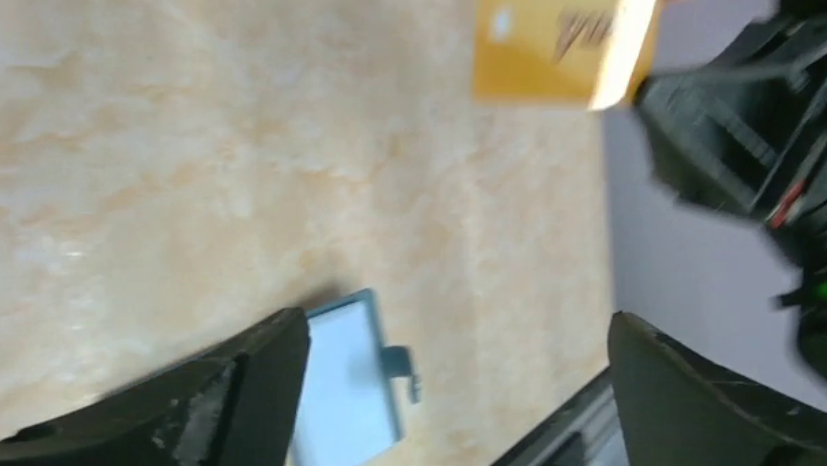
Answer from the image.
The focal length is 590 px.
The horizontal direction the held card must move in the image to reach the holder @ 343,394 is left.
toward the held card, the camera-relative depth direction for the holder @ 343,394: closer
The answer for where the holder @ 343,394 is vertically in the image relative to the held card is down.
